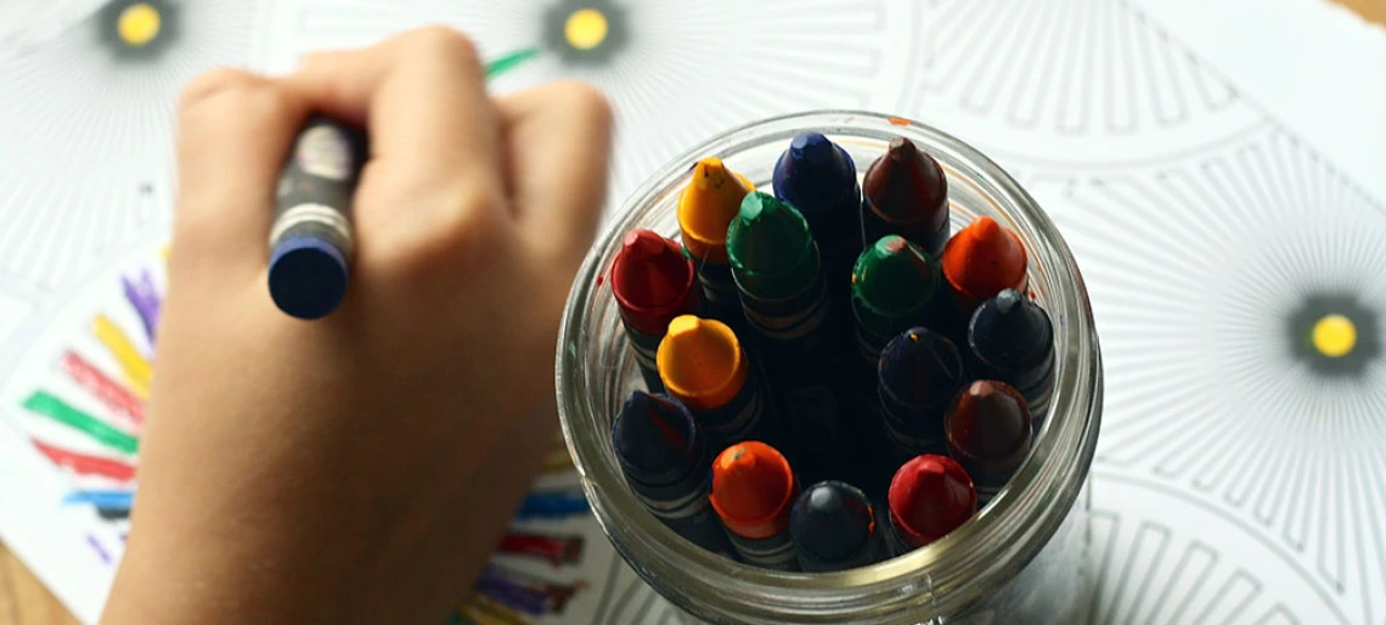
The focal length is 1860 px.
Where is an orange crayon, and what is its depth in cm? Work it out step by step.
Location: (711, 234)
Edges: (706, 158), (722, 321)
Size in the image = sqrt((722 - 706)**2 + (321 - 158)**2) = 164 px
Physical size ~ 1.9 cm
Distance = focal length * physical size / size in the image = 1860 * 1.9 / 164 = 21.5 cm
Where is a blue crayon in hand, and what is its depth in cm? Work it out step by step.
Location: (315, 219)
Edges: (299, 317), (330, 120)
Size in the image = sqrt((330 - 299)**2 + (317 - 120)**2) = 199 px
Physical size ~ 2.8 cm
Distance = focal length * physical size / size in the image = 1860 * 2.8 / 199 = 26.2 cm
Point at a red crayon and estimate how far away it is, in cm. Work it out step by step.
Location: (652, 294)
Edges: (651, 390), (652, 230)
Size in the image = sqrt((652 - 651)**2 + (390 - 230)**2) = 160 px
Physical size ~ 1.8 cm
Distance = focal length * physical size / size in the image = 1860 * 1.8 / 160 = 20.9 cm
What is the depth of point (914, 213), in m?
0.210
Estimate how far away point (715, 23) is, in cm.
31.0
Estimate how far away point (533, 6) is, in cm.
32.0
